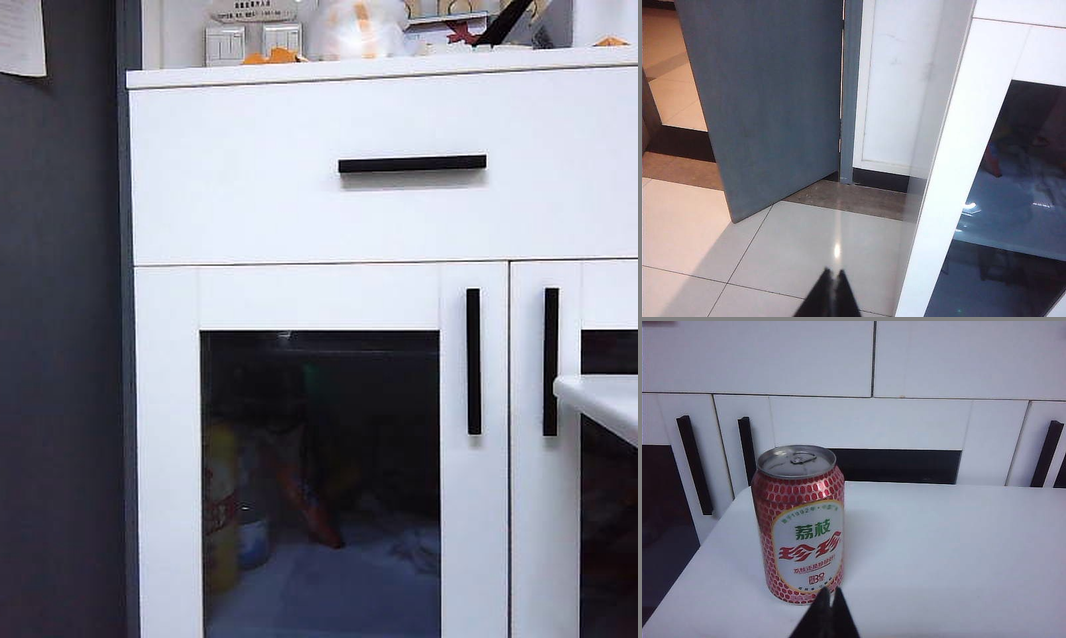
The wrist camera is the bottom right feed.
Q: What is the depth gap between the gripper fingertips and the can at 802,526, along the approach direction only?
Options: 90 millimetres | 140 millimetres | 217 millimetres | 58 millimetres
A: 90 millimetres
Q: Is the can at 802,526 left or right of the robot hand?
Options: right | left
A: left
